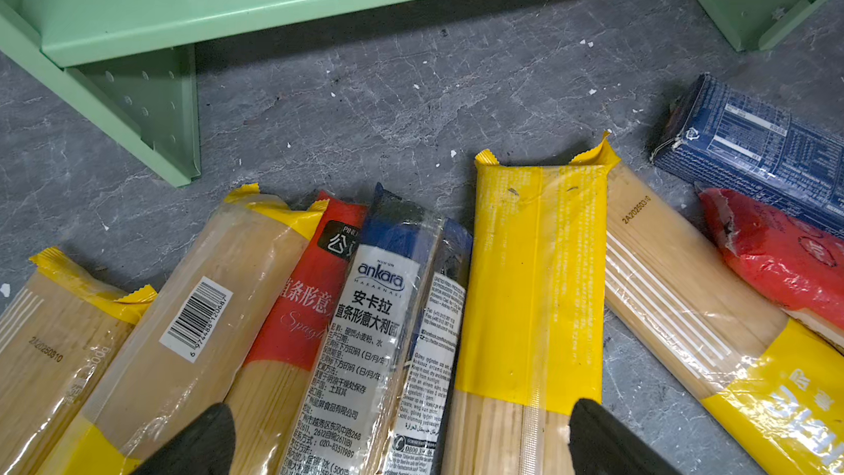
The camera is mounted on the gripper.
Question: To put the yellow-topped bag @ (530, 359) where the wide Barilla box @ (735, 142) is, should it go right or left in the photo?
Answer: Right

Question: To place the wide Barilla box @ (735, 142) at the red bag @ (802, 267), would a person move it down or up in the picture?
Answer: Down

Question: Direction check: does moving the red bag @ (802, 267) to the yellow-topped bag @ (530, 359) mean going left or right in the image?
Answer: Left

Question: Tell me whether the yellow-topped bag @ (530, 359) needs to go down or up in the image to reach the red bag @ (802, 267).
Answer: Up

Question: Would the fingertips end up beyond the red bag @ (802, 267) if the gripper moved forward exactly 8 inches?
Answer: Yes

